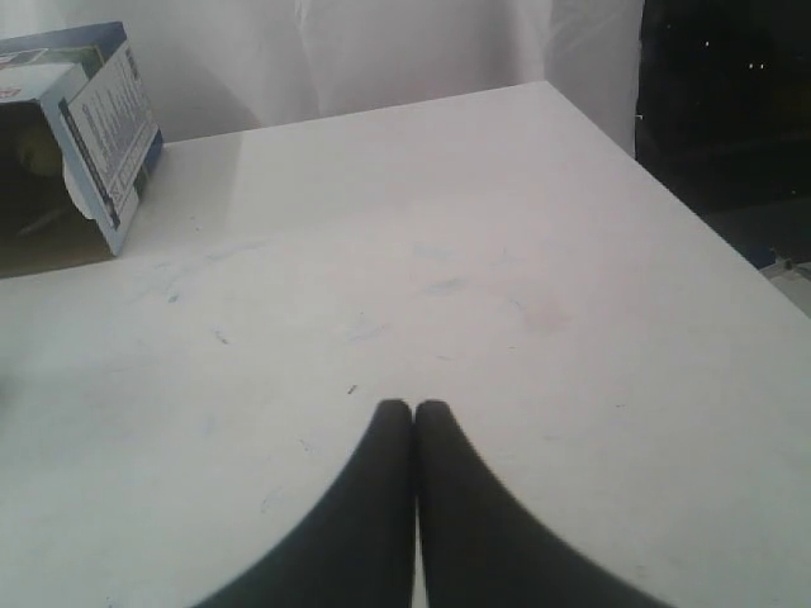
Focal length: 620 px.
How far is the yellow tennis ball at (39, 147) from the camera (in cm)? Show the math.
True span ≈ 3.9 cm
Edge pixels: (39, 123), (39, 175)
Apparent span = 175 - 123 = 52 px
Distance = focal length · true span / apparent span = 620 · 3.9 / 52 = 46.5 cm
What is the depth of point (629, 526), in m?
0.269
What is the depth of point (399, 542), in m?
0.087
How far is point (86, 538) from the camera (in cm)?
28.4
